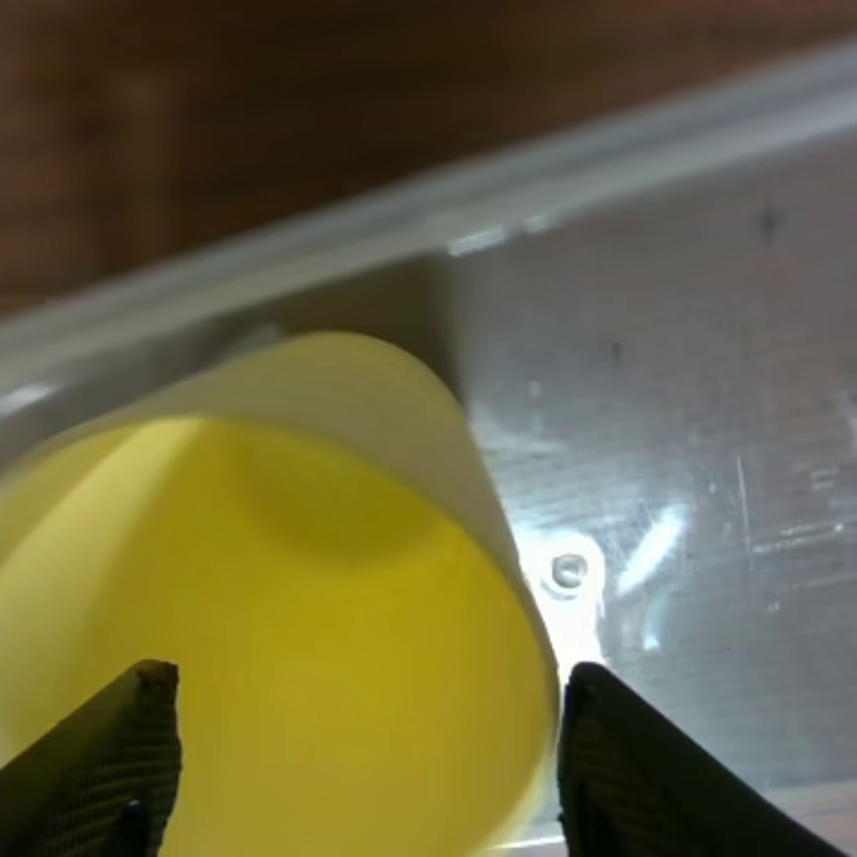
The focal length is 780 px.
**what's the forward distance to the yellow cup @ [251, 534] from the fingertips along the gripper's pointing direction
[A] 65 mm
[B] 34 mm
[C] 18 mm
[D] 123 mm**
A

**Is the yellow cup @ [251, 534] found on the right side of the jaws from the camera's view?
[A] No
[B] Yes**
A

